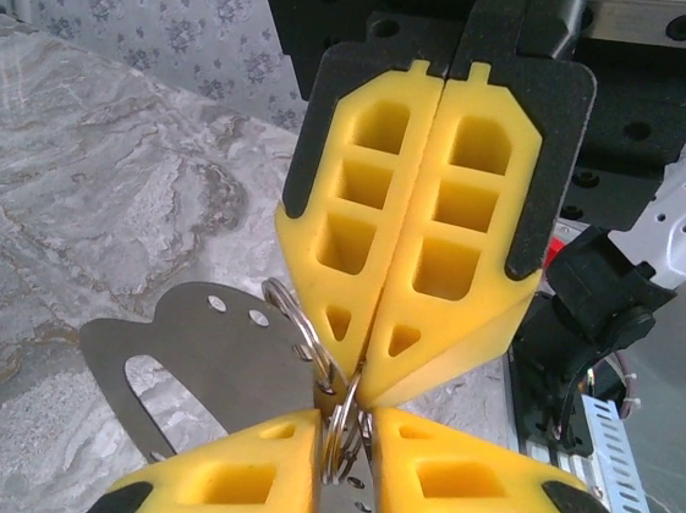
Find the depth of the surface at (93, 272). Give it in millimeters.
About 378 millimeters.

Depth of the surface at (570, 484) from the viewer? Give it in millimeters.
About 63 millimeters.

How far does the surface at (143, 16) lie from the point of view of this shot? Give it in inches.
About 25.9 inches.

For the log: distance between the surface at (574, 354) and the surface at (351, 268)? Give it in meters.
About 0.396 meters.

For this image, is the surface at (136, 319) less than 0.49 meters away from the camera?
Yes.

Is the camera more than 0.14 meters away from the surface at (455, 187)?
No.

